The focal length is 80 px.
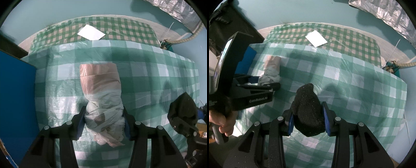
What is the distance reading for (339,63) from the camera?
18.4cm

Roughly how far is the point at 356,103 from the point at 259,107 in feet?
0.856

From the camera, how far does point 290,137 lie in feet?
0.541

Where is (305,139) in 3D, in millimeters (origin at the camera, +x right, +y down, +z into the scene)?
(-10, 135, 158)

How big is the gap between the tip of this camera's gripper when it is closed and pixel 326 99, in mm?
56

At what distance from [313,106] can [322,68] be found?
11.6cm

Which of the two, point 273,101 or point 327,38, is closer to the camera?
point 273,101

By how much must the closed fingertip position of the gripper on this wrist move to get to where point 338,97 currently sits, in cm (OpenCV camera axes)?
(6.3, -0.5, 3.8)

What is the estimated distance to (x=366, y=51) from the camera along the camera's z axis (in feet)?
1.630

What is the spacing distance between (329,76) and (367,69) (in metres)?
0.109

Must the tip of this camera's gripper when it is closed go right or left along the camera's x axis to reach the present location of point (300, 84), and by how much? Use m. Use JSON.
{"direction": "left", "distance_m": 0.021}

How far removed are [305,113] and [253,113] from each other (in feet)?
0.688

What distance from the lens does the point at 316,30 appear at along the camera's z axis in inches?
23.49

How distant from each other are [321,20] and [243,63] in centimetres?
70.1

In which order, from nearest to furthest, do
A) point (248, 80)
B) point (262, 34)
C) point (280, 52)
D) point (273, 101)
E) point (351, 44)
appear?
point (248, 80)
point (273, 101)
point (280, 52)
point (351, 44)
point (262, 34)

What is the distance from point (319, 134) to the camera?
0.510ft

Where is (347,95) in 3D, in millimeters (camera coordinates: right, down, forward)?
(86, 26, 165)

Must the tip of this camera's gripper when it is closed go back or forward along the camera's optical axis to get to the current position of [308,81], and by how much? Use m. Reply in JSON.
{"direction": "forward", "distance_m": 0.059}

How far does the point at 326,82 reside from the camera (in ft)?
0.591

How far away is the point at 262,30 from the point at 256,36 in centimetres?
13.9

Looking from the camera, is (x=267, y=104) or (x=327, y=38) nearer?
(x=267, y=104)

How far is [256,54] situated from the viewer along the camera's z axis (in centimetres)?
25.1

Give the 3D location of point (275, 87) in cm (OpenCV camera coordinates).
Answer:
(-7.6, 0.9, 17.1)

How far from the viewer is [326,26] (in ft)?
1.855

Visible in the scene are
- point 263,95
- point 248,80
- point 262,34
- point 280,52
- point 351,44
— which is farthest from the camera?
point 262,34

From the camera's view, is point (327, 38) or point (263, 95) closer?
point (263, 95)

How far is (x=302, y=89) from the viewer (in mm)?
113
